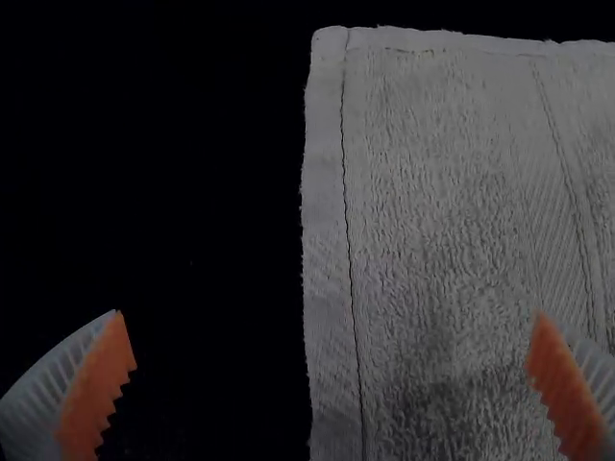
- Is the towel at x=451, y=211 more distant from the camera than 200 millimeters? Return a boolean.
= False
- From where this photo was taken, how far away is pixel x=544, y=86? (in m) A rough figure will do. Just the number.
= 0.17
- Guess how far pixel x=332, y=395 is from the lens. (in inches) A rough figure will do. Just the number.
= 5
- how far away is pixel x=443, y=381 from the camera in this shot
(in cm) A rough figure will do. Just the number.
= 14
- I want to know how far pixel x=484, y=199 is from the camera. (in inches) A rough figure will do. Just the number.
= 6
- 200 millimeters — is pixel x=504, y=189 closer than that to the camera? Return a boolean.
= True
